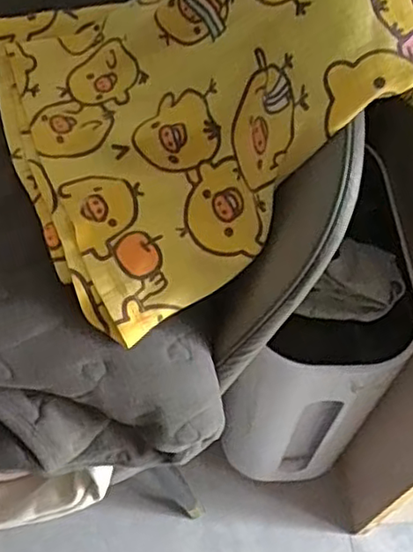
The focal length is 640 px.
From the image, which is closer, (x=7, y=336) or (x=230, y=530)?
(x=7, y=336)

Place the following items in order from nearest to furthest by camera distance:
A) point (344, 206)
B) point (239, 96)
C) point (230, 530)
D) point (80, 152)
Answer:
1. point (344, 206)
2. point (239, 96)
3. point (80, 152)
4. point (230, 530)

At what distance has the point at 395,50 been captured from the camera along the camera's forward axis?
0.353m

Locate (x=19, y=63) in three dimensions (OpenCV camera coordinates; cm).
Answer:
(-14.9, -16.9, 51.0)

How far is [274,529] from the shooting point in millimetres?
1022

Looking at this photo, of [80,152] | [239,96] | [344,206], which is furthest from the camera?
[80,152]

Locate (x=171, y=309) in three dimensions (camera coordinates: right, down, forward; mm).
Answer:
(-23, 22, 426)

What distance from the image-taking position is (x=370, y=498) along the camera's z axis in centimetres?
88.9

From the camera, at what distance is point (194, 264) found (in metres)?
0.424

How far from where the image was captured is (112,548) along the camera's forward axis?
1003 mm

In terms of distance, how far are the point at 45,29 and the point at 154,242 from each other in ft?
0.742

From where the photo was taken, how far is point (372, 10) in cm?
35.6

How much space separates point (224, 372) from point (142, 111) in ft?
0.652

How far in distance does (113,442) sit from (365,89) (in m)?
0.294

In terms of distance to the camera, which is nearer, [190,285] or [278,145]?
[278,145]

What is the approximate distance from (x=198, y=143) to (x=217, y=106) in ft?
0.094

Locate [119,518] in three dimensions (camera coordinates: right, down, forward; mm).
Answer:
(-139, 385, 1027)

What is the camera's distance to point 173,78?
1.502 ft

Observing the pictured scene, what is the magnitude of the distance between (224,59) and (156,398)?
0.224 m

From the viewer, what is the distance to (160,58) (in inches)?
18.45

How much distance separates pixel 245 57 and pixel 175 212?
11.0 cm

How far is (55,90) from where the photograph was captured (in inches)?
19.80
